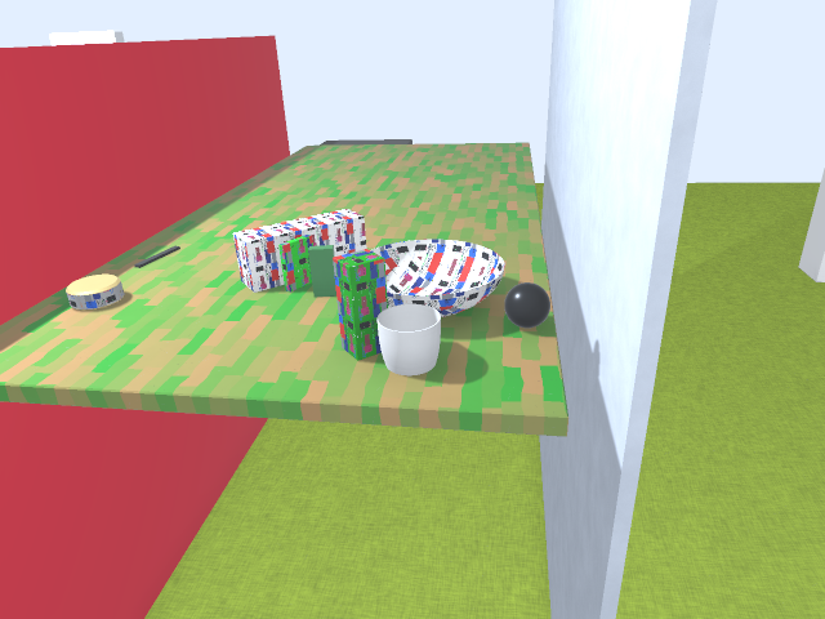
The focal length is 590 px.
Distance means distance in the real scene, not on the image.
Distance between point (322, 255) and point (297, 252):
6.9 cm
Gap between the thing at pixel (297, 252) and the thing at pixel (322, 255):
4.0 cm
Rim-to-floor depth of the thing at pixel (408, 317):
6.0 cm
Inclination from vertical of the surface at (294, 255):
0 deg
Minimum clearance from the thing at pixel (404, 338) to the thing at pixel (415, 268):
2.9 cm
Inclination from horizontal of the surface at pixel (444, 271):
37 deg
